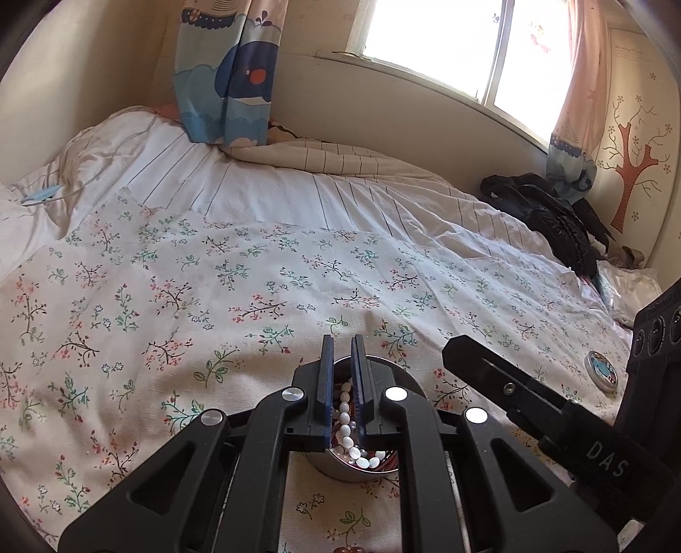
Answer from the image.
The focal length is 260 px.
Query: Who's closer to the camera, point (399, 413) or point (559, 270)?
Result: Of point (399, 413) and point (559, 270), the shallower in depth is point (399, 413).
Query: Does point (196, 152) lie farther from the camera than point (419, 106)?
Result: Nope
Query: Which has the larger depth value, point (216, 239) or point (294, 129)?
Result: As for point (216, 239) and point (294, 129), the farther away is point (294, 129).
Query: What's the distance to point (241, 252) from the camera position? Report lengths in cm.
Result: Along the camera's viewing axis, point (241, 252) is 34.8cm out.
Query: How far is point (419, 106) away from point (196, 152)? Report lengths in cm.
Result: The segment joining point (419, 106) and point (196, 152) has a length of 80.6cm.
Query: Judging from the image, how far is point (294, 129) from point (216, 239)? Report lengths in cm.
Result: In the real scene, point (294, 129) and point (216, 239) are separated by 67.6cm, point to point.
Query: Could you tell me how far apart point (559, 270) and point (399, 413) really are? Report lengths in cm.
Result: The vector from point (559, 270) to point (399, 413) has a length of 82.2cm.
